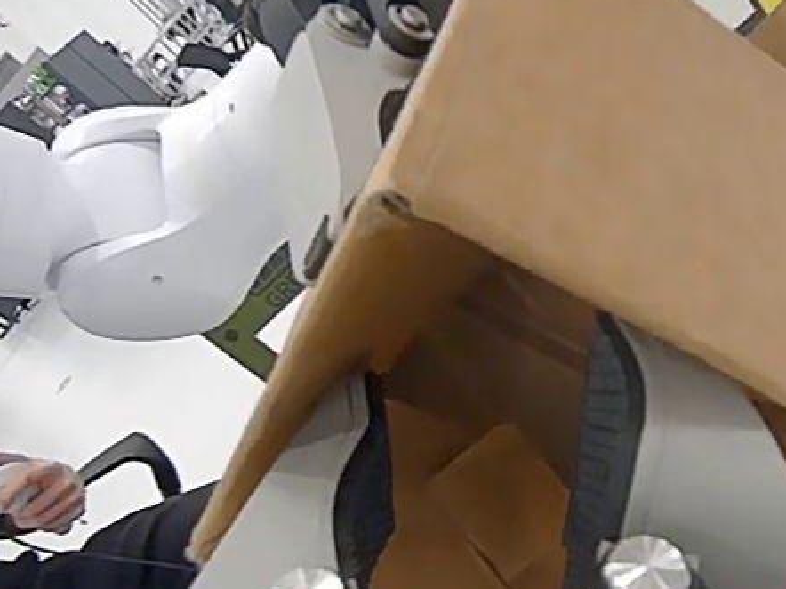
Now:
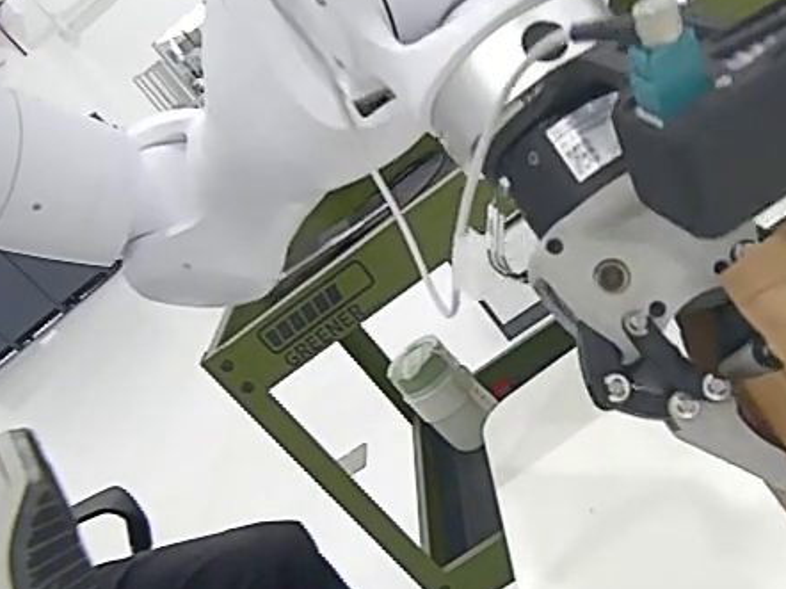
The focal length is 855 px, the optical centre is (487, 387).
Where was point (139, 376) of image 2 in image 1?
hidden
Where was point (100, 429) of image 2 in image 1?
[142, 358]
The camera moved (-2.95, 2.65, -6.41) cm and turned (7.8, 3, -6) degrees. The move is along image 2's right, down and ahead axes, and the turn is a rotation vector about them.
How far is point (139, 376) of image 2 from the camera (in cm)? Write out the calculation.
Same point in image 1: hidden, so can't triangulate
Depth by eye ~ 412.2 cm
